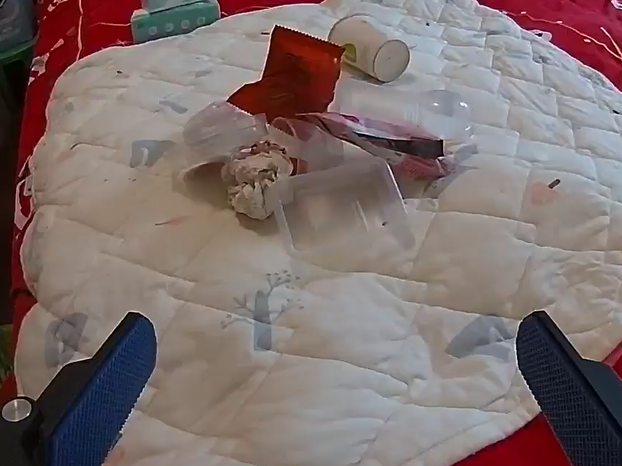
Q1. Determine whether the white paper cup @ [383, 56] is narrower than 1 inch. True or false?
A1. False.

